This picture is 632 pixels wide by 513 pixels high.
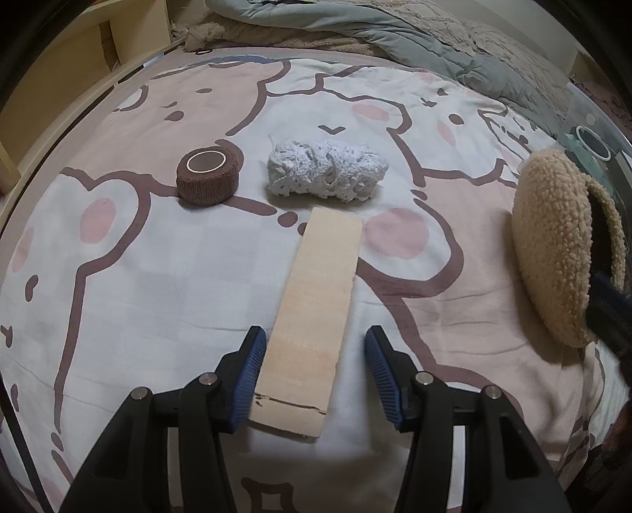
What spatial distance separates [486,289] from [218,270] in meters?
0.177

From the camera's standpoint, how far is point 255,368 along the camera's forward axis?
0.093 meters

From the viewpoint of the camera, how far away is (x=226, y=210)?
159mm

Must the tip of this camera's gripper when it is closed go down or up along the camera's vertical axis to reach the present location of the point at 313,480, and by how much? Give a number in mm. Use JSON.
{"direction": "down", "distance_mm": 62}

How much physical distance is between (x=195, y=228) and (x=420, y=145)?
0.228 m

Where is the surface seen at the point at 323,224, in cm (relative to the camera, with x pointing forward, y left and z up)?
(14.2, -0.6, 2.7)

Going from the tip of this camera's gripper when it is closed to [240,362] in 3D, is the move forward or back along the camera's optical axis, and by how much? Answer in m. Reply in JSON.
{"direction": "back", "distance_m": 0.046}

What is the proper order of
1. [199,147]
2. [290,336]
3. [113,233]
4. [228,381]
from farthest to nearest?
[199,147] → [113,233] → [290,336] → [228,381]

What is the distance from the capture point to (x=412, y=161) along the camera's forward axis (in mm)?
200

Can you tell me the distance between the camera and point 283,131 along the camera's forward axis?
8.45 inches

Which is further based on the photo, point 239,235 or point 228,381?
point 239,235

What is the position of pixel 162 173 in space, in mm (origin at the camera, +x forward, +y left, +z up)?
(166, 128, 83)

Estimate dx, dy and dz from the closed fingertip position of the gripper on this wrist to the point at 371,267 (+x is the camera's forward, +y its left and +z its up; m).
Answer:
(0.013, -0.034, 0.037)

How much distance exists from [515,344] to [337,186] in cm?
16.6

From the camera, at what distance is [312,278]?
0.120 m

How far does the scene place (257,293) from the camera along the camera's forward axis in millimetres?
131

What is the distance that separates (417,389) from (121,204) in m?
0.222

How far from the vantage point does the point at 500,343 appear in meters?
0.120

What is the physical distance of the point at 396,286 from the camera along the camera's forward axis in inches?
5.42

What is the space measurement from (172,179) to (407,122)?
0.260 m

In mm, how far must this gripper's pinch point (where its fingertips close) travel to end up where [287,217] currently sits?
78

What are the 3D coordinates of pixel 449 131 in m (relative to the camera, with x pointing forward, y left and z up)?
(0.234, -0.170, 0.175)

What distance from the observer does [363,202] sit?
16.9cm

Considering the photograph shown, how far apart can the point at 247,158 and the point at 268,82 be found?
18.8 centimetres

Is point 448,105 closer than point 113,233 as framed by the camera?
No

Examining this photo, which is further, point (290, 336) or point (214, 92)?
point (214, 92)

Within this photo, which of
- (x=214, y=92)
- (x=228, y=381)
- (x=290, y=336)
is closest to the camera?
(x=228, y=381)
